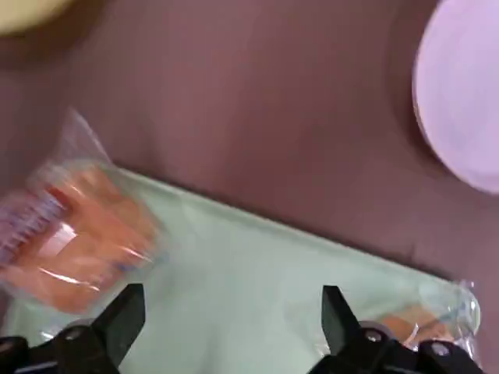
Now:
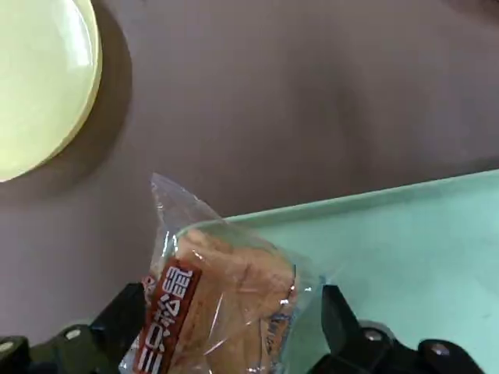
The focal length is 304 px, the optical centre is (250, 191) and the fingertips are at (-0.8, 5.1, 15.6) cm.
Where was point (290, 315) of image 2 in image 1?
[128, 270]
